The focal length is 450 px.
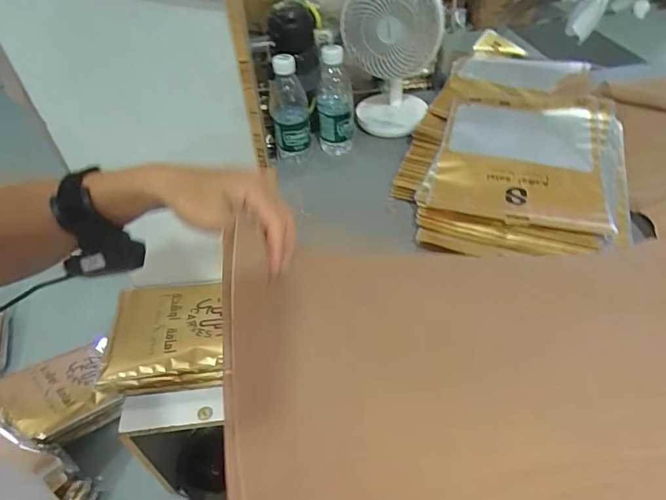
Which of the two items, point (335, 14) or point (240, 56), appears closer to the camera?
point (240, 56)

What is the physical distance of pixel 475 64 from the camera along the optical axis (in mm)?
952

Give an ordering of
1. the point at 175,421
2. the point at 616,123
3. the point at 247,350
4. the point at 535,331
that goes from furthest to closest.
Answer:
the point at 175,421, the point at 616,123, the point at 535,331, the point at 247,350

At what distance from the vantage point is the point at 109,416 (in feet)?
3.691

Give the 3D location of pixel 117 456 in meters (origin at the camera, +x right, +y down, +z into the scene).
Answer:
(-0.536, 0.514, 1.113)

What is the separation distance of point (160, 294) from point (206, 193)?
26.33 inches

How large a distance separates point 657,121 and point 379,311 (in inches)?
26.37

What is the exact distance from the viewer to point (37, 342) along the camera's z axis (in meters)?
1.543

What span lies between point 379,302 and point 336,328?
5.0cm

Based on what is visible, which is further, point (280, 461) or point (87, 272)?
point (87, 272)

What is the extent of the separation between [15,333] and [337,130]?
56.40 inches

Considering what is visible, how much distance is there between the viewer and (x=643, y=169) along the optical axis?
0.671m

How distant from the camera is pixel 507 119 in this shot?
0.799m

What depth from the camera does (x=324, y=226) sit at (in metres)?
0.717

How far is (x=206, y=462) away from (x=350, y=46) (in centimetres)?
85.6

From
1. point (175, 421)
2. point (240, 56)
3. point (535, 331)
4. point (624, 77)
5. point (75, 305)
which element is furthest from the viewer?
point (75, 305)

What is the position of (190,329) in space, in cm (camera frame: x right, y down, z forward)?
(-28.7, 15.9, 89.8)

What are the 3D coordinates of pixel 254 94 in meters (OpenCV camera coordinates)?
(-0.118, -0.232, 0.669)

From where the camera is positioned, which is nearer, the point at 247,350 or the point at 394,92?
the point at 247,350

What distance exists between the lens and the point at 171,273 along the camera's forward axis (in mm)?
1092

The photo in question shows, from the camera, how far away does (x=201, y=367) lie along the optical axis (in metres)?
0.855

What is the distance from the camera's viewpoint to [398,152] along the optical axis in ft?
2.521

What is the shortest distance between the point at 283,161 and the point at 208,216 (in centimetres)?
42.5
